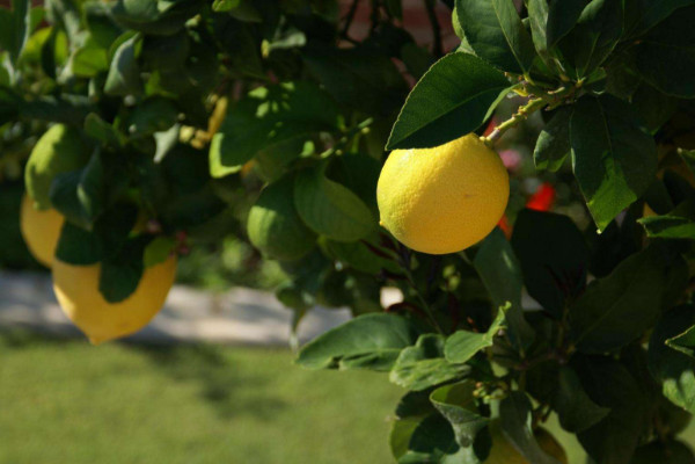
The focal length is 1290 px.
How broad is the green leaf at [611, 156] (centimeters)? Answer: 4.3 centimeters
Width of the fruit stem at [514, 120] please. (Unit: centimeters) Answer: 0.5 centimeters
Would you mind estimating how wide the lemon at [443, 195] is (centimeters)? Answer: 7.3 centimeters
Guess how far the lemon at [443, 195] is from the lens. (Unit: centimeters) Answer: 70.7 centimeters
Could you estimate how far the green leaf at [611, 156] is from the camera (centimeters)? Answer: 66.2 centimeters
